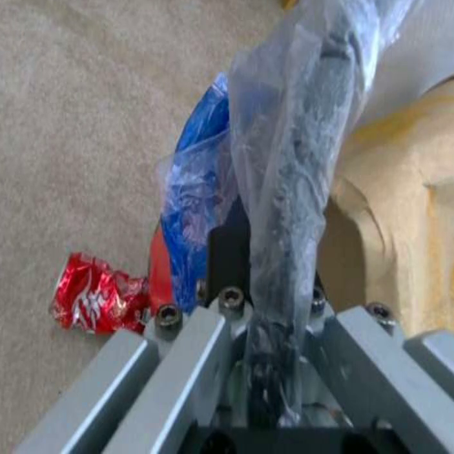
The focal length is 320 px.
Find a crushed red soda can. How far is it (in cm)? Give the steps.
Location: (97, 298)
Edge pixels: (56, 285), (144, 311)
Size in pixels = sqrt((144 - 56)^2 + (311 - 285)^2) = 92 px
True size ≈ 9.3 cm
Depth = focal length * true size / size in pixels = 320 * 9.3 / 92 = 32.3 cm
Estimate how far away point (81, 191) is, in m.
0.415
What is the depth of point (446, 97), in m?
0.112
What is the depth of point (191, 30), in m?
0.670
